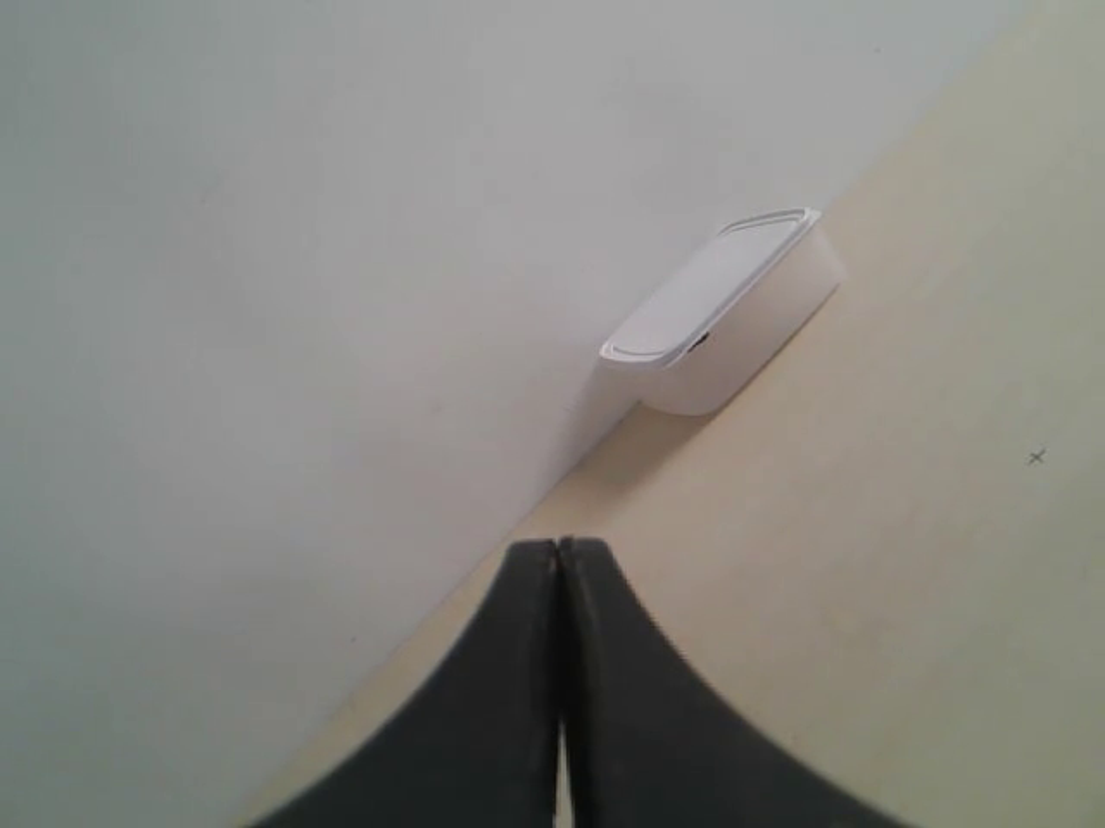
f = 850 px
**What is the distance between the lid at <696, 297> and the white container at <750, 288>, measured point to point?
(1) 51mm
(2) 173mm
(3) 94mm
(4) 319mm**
1

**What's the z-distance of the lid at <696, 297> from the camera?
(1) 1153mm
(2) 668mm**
2

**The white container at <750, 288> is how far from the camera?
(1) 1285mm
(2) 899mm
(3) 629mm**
3

